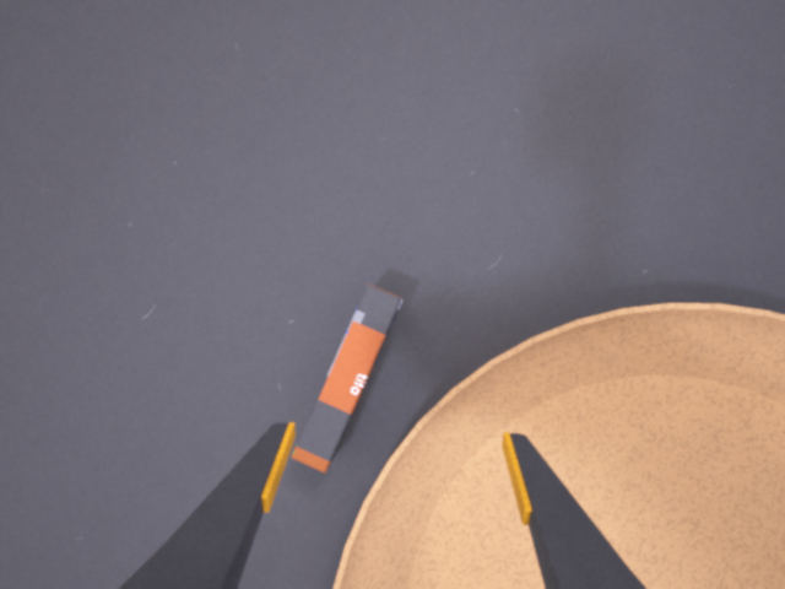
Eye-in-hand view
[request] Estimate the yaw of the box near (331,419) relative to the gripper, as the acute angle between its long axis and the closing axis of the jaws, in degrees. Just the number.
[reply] 69
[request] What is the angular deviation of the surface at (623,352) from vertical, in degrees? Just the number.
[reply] 57
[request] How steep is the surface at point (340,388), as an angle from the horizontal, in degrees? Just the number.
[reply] 0
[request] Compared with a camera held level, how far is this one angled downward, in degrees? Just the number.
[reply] 86
